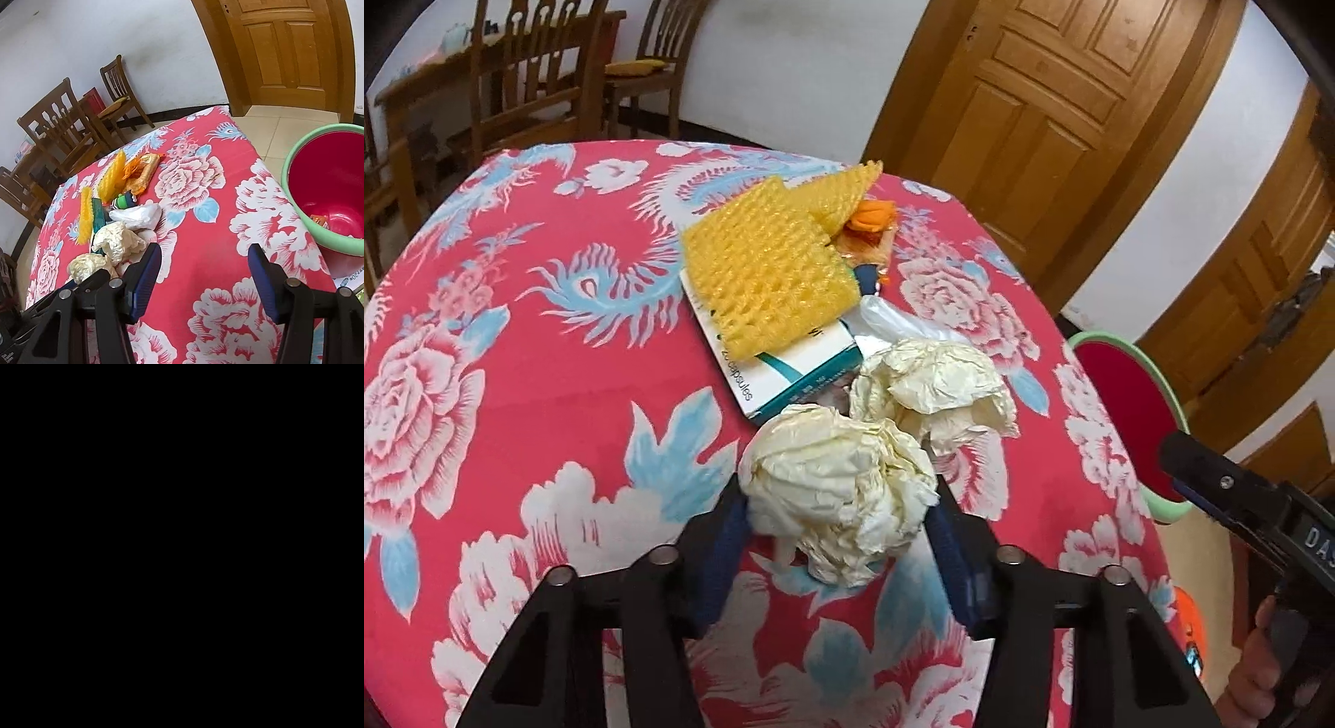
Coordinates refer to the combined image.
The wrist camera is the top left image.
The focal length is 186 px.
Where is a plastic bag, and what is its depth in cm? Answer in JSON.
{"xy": [137, 214], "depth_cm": 22.5}
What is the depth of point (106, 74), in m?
1.485
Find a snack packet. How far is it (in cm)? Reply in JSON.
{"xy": [143, 171], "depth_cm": 29.8}
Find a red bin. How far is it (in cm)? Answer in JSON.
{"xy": [350, 192], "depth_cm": 34.1}
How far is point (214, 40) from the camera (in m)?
0.936
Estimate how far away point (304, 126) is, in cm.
111.3
